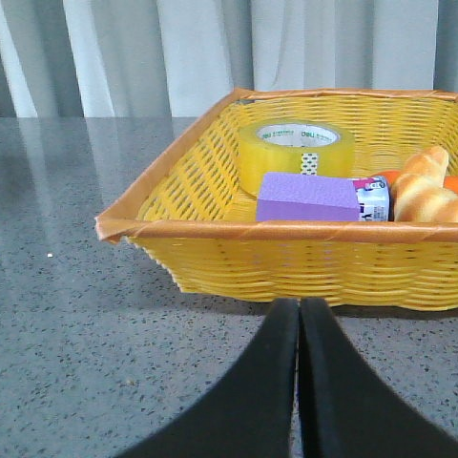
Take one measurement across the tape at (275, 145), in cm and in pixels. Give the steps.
True size ≈ 10.8 cm
Opposite edges: (239, 162), (353, 139)
Apparent size = √((353 - 239)² + (162 - 139)²) = 116 px
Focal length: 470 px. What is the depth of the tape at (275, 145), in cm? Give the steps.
Distance = focal length · true size / apparent size = 470 · 10.8 / 116 = 43.8 cm
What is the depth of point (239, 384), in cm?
7.5
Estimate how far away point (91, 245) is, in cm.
37.2
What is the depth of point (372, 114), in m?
0.579
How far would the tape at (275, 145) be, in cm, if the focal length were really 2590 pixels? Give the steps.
Distance = focal length · true size / apparent size = 2590 · 10.8 / 116 = 241.1 cm
